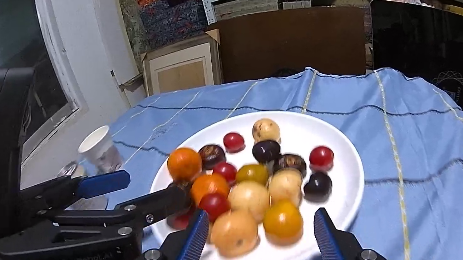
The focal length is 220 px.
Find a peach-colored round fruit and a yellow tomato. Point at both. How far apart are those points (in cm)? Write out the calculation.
Peach-colored round fruit: at (235, 234), depth: about 18.1 cm
Yellow tomato: at (282, 222), depth: about 18.6 cm
Offset across the image: about 4.2 cm
Depth offset = 18.6 - 18.1 = 0.5 cm
Straight-line distance = sqrt(offset across the image^2 + depth offset^2) = sqrt(4.2^2 + 0.5^2) = 4.2 cm
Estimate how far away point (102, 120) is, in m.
1.172
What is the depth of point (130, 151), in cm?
40.5
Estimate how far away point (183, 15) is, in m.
1.189
